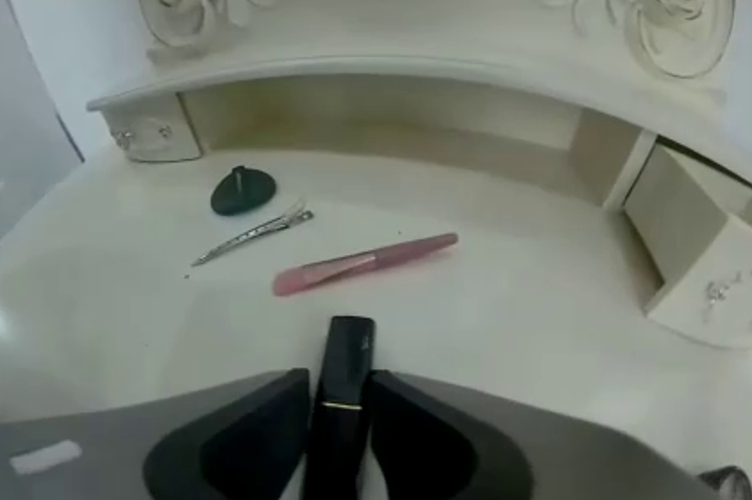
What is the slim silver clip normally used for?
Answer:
It is normally used to hold hair in place.
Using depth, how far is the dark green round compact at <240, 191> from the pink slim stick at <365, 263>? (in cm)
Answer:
11.5
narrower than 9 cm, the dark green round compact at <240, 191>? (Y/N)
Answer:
Y
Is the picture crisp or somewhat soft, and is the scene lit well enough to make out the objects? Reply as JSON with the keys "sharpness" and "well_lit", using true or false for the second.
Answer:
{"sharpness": "somewhat soft", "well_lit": true}
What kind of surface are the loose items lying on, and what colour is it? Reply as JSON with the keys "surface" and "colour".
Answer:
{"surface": "tabletop", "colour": "cream white"}
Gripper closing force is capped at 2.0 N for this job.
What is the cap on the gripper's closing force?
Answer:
2.0 N
